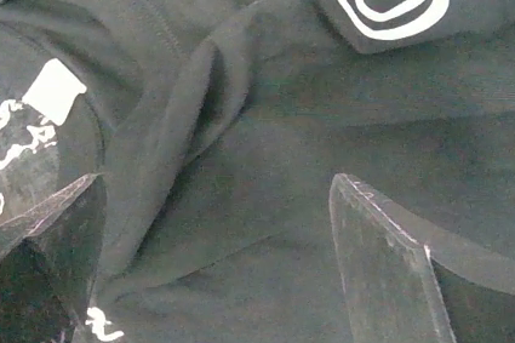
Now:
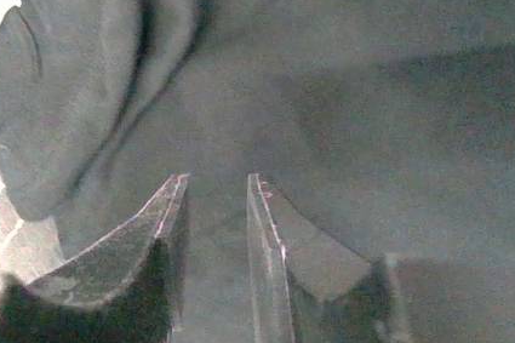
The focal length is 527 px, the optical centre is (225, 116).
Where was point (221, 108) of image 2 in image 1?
[253, 153]
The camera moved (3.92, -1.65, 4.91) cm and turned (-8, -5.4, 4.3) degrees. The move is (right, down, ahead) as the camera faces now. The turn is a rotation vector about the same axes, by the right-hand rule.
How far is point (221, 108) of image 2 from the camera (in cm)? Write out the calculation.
In image 1: (253, 153)
Lens distortion: small
With the camera's turn undone = (253, 153) rotated by (8, 5.4, -4.3) degrees = (303, 75)
Parallax in x = 303 − 221 = 82 px
Pixels from centre = 303 − 225 = 78 px
Depth = (focal length × move right − pixels from centre × move ahead) ÷ parallax = (527 × 3.92 − 78 × 4.91) ÷ 82 = (2065.84 − 382.98) ÷ 82 = 1682.86 ÷ 82 = 20.5 cm
